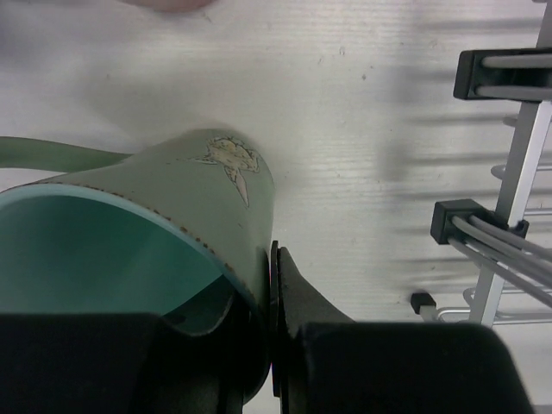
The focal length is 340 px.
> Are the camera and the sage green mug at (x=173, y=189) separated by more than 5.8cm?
Yes.
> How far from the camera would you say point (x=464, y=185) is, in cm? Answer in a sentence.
I'd say 21.2cm.
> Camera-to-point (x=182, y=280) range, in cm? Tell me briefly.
Maybe 15.5cm.
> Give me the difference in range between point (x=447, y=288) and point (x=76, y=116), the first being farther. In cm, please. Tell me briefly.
Close to 5.2cm.
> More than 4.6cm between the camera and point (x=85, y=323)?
No.
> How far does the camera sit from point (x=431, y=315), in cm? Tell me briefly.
Estimated at 23.2cm.
